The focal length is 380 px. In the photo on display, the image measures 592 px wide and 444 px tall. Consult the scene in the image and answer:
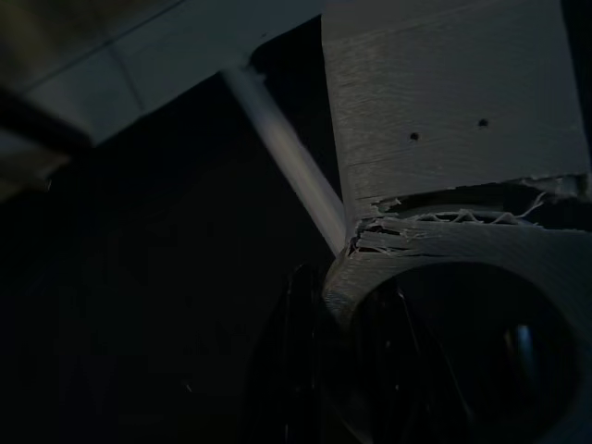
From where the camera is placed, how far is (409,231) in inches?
2.97

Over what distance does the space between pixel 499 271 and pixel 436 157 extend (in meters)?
0.025

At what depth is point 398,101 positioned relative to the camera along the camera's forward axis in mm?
81

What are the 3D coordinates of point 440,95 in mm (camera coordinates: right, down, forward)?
(30, -26, 79)

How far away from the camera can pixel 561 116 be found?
2.87 inches

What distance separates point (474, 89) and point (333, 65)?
0.031 meters

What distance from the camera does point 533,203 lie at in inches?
2.79

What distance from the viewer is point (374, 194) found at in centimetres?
7.9

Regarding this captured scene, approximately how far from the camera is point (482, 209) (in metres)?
0.072

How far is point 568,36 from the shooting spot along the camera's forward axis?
73 millimetres

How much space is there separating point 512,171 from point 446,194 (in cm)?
1.3

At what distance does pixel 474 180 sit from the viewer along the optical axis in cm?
7.4

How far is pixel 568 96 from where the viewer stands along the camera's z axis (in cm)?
7.3

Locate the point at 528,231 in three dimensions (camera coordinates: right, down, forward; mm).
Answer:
(42, 2, 69)

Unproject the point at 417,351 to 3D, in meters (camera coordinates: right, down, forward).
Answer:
(0.022, 0.024, 0.069)

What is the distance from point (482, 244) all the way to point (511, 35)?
4.2cm

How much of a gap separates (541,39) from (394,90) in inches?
1.15
